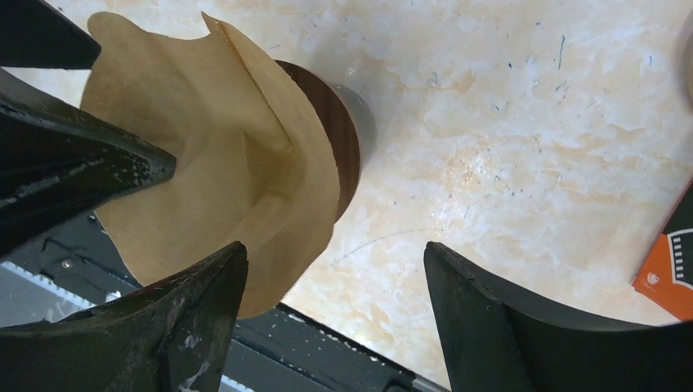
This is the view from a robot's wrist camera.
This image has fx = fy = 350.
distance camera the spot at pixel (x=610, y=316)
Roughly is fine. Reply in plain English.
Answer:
The z-distance from the camera to the spot at pixel (x=610, y=316) is 0.33 metres.
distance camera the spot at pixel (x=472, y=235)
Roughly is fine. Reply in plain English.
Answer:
The z-distance from the camera to the spot at pixel (x=472, y=235) is 0.33 metres.
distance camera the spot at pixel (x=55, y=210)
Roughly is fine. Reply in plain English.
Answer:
The z-distance from the camera to the spot at pixel (x=55, y=210) is 0.12 metres.
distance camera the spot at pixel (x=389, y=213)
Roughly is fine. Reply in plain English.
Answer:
The z-distance from the camera to the spot at pixel (x=389, y=213) is 0.34 metres.
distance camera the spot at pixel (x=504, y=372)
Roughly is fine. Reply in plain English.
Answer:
The z-distance from the camera to the spot at pixel (x=504, y=372) is 0.08 metres.
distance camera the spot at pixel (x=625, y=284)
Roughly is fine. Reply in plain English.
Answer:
The z-distance from the camera to the spot at pixel (x=625, y=284) is 0.32 metres.
